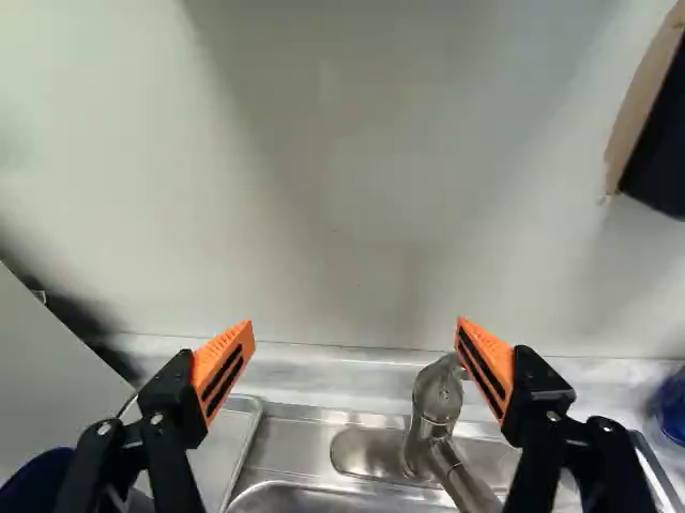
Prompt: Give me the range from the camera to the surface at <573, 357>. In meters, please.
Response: Looks like 0.355 m.

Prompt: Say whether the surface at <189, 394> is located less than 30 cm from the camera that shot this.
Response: Yes.

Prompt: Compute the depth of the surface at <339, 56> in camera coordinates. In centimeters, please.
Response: Depth: 18.6 cm.

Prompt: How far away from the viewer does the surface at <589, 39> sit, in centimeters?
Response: Roughly 16.3 cm from the viewpoint.

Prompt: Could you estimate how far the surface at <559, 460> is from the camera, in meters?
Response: Close to 0.088 m.

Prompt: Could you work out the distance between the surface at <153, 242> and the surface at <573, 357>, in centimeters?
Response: I get 58.1 cm.

